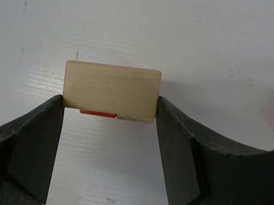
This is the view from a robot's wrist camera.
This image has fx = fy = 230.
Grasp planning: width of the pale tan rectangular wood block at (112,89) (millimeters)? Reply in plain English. Just about 30mm.
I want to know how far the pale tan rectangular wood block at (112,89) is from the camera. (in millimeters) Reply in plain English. The pale tan rectangular wood block at (112,89) sits about 140mm away.
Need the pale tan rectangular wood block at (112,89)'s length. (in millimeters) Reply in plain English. Looks like 59mm.
